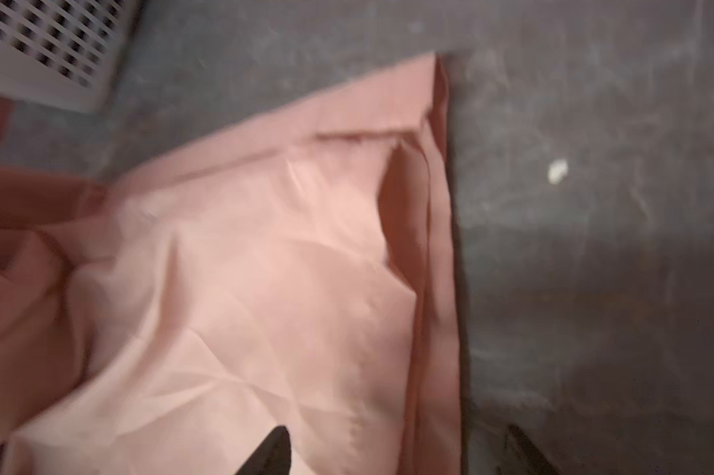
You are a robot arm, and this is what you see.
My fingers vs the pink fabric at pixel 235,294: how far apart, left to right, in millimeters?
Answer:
68 millimeters left
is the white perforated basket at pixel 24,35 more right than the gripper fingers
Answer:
No
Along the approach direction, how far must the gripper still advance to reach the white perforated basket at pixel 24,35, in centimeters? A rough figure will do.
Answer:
~22 centimeters
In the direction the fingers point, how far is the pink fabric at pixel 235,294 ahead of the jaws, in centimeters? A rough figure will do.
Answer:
~7 centimeters
